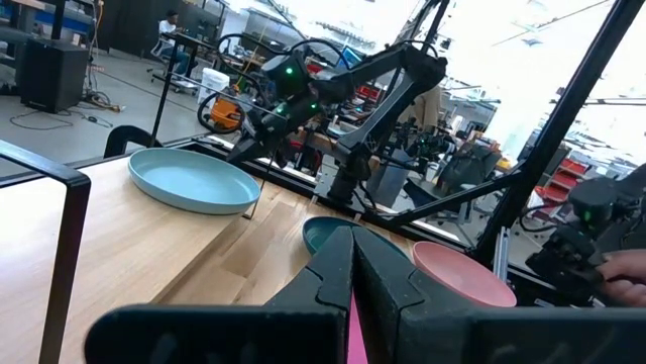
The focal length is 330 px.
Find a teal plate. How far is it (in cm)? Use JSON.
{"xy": [189, 180], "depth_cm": 49.0}
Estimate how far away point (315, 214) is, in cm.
70.7
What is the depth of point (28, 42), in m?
2.887
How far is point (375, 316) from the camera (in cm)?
7.5
